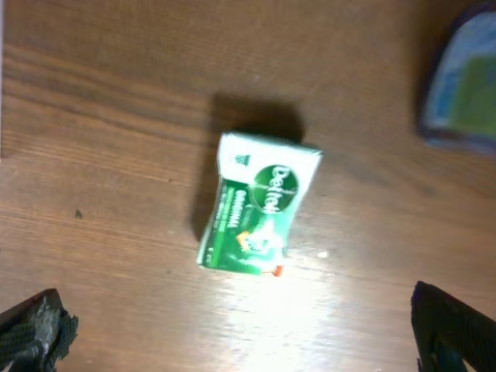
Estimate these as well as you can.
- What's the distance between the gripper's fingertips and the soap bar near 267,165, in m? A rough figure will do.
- 0.10 m
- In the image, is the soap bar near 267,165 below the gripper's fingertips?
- no
